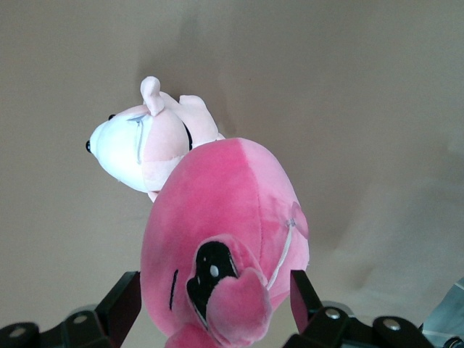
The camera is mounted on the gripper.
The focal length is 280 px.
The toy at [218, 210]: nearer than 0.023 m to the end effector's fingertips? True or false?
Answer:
false
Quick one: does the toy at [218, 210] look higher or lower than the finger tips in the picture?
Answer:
higher
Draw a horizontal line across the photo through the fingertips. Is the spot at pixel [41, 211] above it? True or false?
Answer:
true
